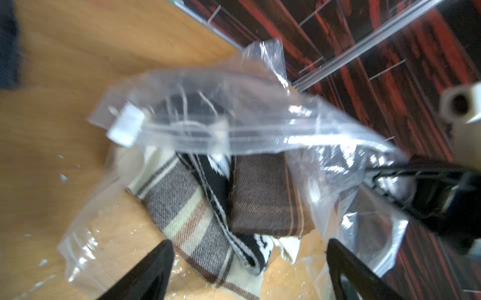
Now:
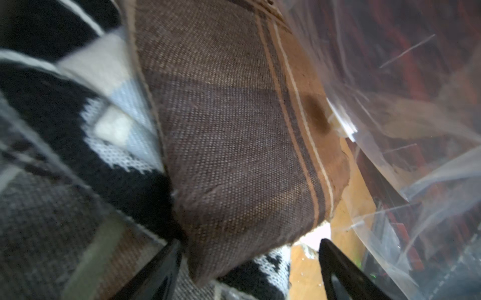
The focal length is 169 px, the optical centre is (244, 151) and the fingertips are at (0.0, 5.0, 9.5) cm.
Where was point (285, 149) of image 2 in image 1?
[282, 187]
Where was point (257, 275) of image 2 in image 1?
[254, 244]
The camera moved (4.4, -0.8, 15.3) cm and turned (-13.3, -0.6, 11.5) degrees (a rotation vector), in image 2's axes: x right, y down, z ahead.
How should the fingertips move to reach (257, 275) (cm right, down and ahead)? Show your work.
Match in image 1: (254, 244)
Lens distortion: small
Corrected for the turn = (254, 244) rotated by (13.3, 0.6, -11.5) degrees = (268, 195)
Parallax in y = 195 − 275 = -80 px
Pixels from centre = 195 − 151 = 44 px
Depth = (focal length × move down − pixels from centre × move ahead) ÷ parallax = (169 × (-0.8) − 44 × 15.3) ÷ (-80) = (-135.2 − 673.2) ÷ (-80) = -808.4 ÷ (-80) = 10.1 cm
Right of the camera ≈ 0.7 cm
Down from the camera ≈ 7.0 cm
Offset = (right, down, depth) − fingertips = (0.7, 7.0, 10.1) − (0.0, 5.0, 9.5) = (0.7, 2.0, 0.6) cm
Would closing now pinch that exact spot? no
